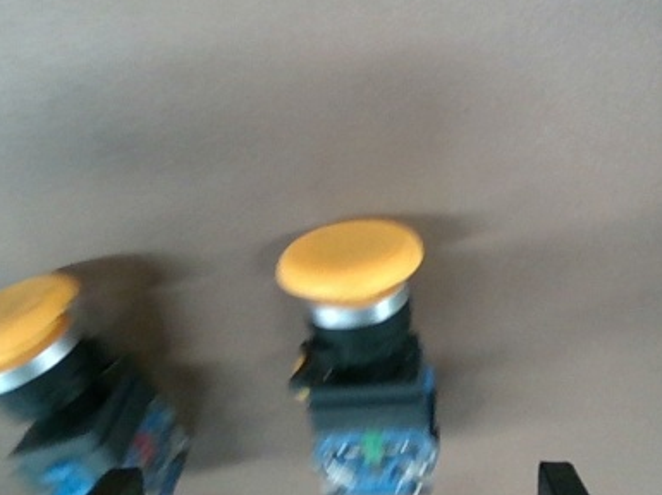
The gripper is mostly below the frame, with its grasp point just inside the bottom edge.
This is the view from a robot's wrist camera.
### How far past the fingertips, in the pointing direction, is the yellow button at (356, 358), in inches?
0.9 inches

